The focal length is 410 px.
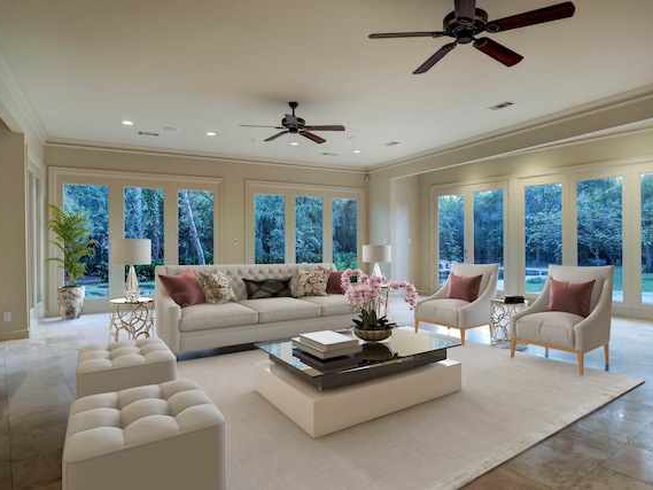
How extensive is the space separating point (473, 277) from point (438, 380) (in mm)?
2299

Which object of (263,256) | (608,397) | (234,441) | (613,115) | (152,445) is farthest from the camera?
(263,256)

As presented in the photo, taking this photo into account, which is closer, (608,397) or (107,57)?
(608,397)

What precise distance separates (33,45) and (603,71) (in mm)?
5482

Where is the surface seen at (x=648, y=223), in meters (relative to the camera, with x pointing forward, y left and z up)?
(6.01, -4.85, 0.33)

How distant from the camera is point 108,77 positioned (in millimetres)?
4362

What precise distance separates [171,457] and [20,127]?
5142mm

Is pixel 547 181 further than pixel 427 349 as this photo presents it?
Yes

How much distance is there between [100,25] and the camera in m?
3.34

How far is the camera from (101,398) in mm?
1975

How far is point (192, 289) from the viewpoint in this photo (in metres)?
4.58

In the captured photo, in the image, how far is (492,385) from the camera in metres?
3.36

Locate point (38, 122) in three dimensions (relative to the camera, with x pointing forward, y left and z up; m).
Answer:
(5.86, 4.12, 1.76)

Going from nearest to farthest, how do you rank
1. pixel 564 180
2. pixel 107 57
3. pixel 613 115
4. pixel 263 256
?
pixel 107 57 < pixel 613 115 < pixel 564 180 < pixel 263 256

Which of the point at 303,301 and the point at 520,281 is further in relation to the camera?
the point at 520,281

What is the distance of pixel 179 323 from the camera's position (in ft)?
13.5

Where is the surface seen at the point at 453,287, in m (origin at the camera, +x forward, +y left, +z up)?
(5.18, -1.64, -0.55)

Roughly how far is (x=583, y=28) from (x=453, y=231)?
5.83m

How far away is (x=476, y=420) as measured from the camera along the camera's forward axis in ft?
8.86

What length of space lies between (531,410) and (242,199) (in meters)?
6.67

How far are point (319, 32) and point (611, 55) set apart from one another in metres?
2.76

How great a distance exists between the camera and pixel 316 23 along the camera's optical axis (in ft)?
10.8

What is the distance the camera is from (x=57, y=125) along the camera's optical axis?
20.0 ft
